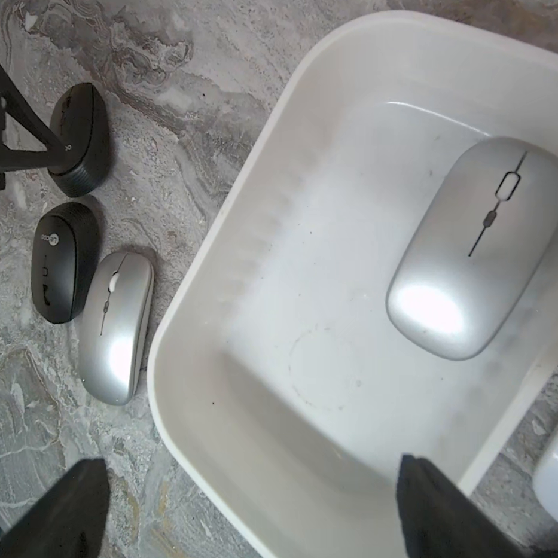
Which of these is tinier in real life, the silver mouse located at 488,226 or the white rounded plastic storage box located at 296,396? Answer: silver mouse
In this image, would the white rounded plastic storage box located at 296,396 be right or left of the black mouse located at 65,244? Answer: right
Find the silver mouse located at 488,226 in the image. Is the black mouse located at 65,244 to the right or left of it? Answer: left
